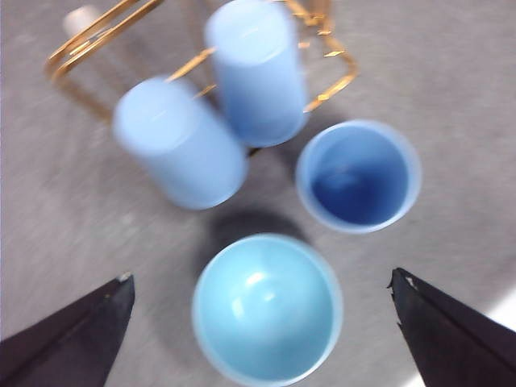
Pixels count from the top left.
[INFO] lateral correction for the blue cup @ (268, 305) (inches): 0.1 right
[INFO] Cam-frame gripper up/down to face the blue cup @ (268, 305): down
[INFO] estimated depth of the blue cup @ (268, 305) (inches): 13.6
